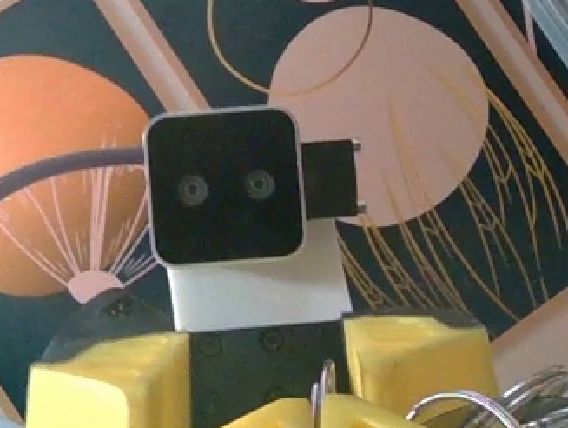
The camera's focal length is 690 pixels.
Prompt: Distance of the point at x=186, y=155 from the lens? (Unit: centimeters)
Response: 17.7 cm

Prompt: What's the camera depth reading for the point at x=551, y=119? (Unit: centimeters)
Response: 78.8 cm

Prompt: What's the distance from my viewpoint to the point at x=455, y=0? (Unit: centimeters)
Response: 78.8 cm

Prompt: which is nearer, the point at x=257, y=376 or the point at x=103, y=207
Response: the point at x=257, y=376

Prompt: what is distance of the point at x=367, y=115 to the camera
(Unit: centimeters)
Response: 77.8 cm

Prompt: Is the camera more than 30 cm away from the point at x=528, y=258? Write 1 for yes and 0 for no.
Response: 1

